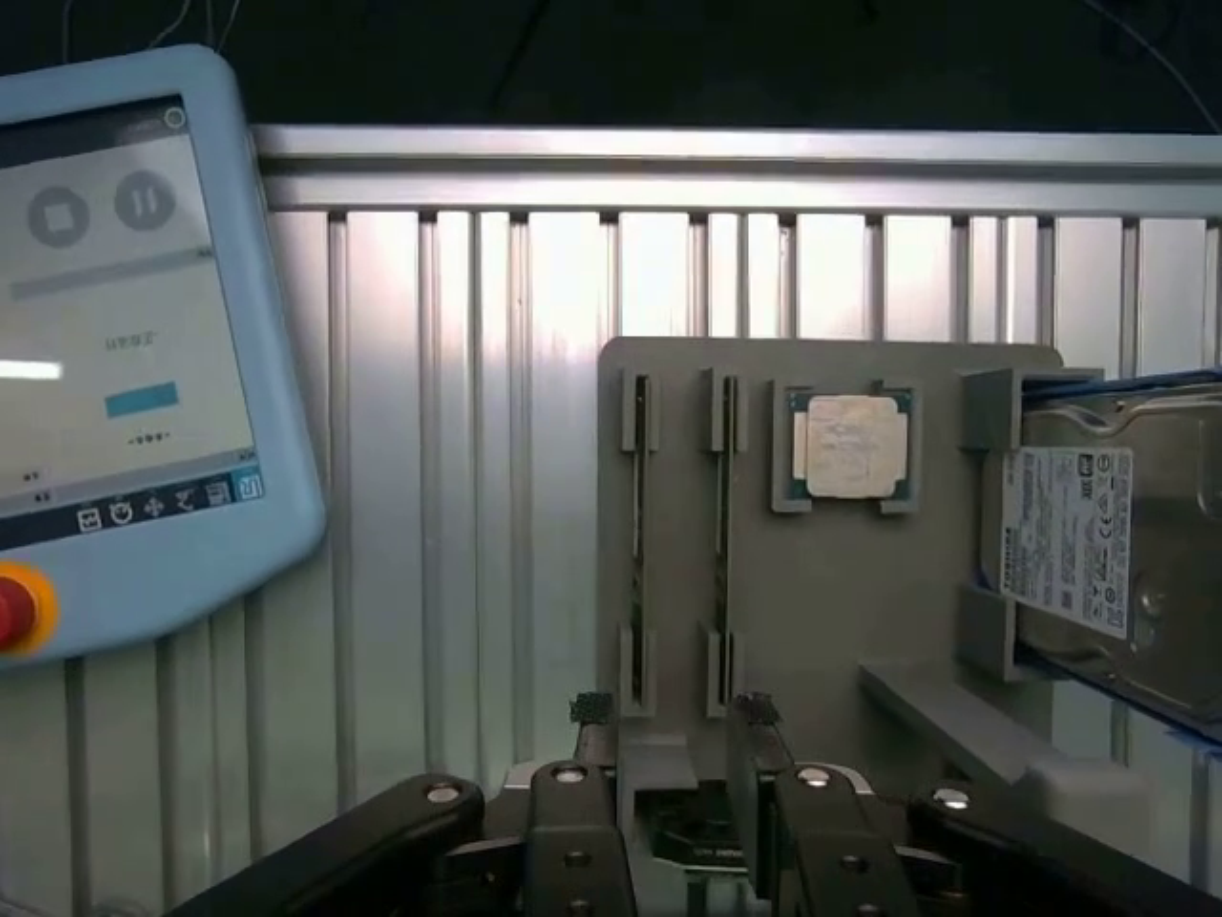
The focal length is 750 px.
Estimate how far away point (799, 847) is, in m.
0.087
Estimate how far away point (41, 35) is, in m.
1.144
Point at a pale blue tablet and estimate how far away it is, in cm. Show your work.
Pixel: (159, 478)
Opposite edges: (162, 50), (162, 633)
Size in the image = 633 - 50 = 583 px
True size: about 23.0 cm
Distance from the camera = focal length * true size / size in the image = 750 * 23.0 / 583 = 29.6 cm
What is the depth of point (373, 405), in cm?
33.1
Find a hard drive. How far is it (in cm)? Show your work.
Pixel: (1100, 526)
Opposite edges: (1101, 384), (1101, 686)
Size in the image = 686 - 384 = 302 px
True size: about 10.4 cm
Distance from the camera = focal length * true size / size in the image = 750 * 10.4 / 302 = 25.8 cm
